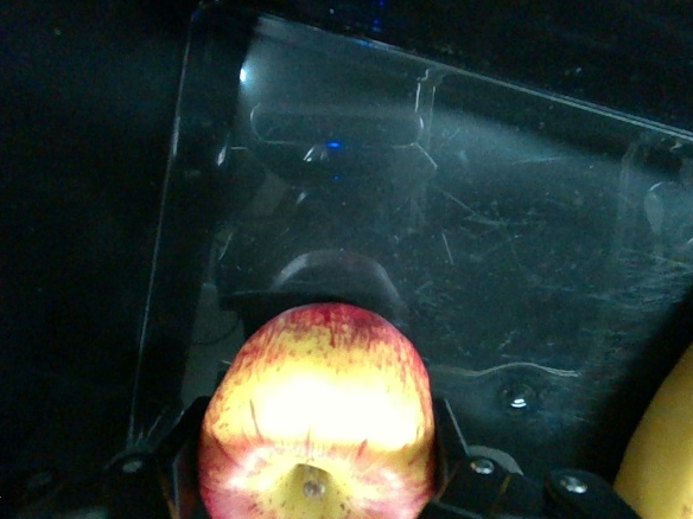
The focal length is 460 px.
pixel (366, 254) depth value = 6.6 inches.
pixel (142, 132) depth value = 5.3 inches.
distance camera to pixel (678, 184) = 6.3 inches.
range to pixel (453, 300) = 6.8 inches.
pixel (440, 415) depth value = 5.6 inches.
